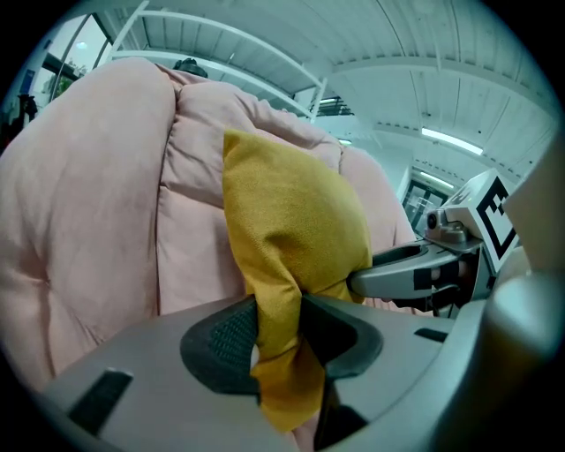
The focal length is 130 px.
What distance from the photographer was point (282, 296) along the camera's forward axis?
9.5 centimetres

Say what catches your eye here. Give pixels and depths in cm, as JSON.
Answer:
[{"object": "fabric", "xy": [290, 230], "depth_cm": 10.0}]

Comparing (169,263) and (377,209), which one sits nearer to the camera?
(169,263)

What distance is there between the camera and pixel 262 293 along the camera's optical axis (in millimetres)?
96

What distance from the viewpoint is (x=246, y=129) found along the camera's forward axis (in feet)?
0.526

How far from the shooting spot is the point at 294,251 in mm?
102

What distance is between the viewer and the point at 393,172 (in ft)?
10.620

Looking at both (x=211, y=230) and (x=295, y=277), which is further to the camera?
(x=211, y=230)

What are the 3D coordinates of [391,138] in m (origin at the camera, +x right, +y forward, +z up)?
(3.006, 2.680, 2.453)

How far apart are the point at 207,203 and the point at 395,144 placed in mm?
5066

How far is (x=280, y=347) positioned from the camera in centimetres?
9.7

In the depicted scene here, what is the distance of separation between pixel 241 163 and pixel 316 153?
0.638ft

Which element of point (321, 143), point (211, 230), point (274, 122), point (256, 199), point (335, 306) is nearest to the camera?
point (335, 306)

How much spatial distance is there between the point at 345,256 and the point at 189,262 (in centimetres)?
16.8

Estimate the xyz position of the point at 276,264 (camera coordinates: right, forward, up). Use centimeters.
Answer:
(-0.5, 9.6, -2.8)

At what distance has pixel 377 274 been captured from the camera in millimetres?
93

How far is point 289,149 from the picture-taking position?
104 mm

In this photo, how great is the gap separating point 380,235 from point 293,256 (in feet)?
0.857
